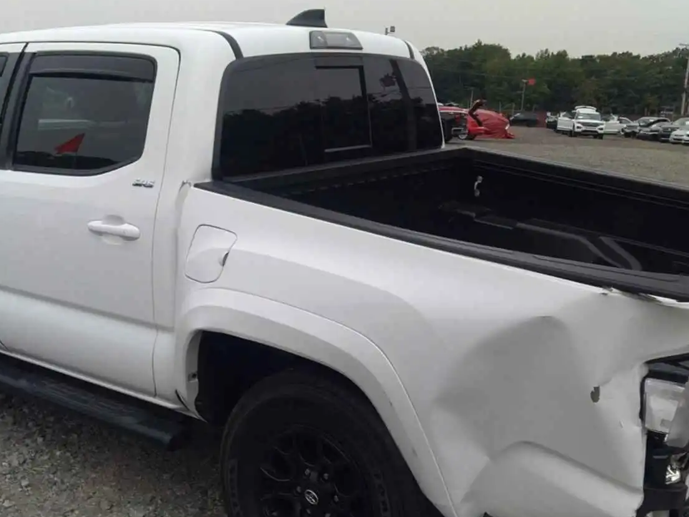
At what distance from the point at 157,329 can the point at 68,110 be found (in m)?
1.08

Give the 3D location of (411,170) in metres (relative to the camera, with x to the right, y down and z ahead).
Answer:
(0.33, -0.43, 4.18)

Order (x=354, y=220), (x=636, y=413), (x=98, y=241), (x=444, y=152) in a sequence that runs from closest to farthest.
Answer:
(x=636, y=413), (x=354, y=220), (x=98, y=241), (x=444, y=152)

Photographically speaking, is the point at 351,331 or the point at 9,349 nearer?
the point at 351,331

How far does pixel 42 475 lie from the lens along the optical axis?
383cm

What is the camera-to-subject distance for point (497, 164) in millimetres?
4531

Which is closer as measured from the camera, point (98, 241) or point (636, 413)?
point (636, 413)

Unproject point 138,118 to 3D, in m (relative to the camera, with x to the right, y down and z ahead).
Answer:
(-0.81, -0.55, 3.32)

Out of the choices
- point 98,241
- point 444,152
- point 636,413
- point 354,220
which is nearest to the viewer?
point 636,413

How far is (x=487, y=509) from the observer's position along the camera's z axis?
2451 mm

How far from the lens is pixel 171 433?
3236 mm

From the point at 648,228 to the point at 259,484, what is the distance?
7.27ft

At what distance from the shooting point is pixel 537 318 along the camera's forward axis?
2232 millimetres

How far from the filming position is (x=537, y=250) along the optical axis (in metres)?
4.25

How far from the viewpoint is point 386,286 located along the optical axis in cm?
253

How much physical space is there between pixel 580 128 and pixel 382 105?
42682 mm

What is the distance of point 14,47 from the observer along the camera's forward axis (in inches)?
153

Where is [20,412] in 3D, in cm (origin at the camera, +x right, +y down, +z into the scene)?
(-176, 84, 447)

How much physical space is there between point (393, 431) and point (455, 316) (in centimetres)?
44

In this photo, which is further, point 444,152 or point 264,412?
point 444,152

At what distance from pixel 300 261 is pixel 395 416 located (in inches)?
23.1

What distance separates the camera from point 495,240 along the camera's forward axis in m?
4.35

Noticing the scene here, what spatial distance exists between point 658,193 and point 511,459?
6.65ft
